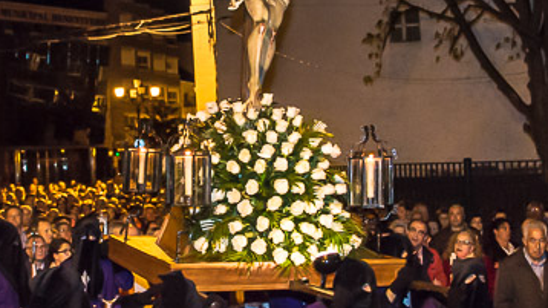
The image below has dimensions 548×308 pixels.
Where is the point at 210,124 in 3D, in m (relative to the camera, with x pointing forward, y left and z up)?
(8.02, 0.46, 0.21)

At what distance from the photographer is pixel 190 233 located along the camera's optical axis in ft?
25.7

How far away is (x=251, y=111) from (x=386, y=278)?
149cm

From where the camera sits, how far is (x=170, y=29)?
21332 mm

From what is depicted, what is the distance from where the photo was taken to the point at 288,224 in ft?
24.7

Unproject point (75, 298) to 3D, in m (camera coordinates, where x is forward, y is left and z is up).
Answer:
(6.41, 1.15, -0.84)

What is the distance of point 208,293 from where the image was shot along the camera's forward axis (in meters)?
7.40

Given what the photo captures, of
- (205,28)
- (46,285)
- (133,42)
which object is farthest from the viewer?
(133,42)

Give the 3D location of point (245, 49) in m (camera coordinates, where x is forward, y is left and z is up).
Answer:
(8.72, 0.22, 0.82)

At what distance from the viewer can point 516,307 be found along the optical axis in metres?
9.27

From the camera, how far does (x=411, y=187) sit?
21.8 metres

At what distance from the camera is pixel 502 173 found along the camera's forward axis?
21312 millimetres

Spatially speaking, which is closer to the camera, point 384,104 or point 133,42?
point 384,104

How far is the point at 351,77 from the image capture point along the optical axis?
25.0 metres

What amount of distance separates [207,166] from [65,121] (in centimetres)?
4213

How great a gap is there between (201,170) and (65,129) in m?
42.1

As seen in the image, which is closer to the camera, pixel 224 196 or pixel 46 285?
pixel 46 285

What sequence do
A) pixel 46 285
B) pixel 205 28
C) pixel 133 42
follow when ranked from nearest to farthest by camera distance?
pixel 46 285
pixel 205 28
pixel 133 42

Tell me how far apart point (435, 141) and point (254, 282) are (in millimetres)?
17778

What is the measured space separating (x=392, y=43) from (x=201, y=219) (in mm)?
17868

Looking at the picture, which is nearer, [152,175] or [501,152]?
[152,175]

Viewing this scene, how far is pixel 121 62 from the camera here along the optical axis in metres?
56.0

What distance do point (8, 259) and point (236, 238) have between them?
195 cm
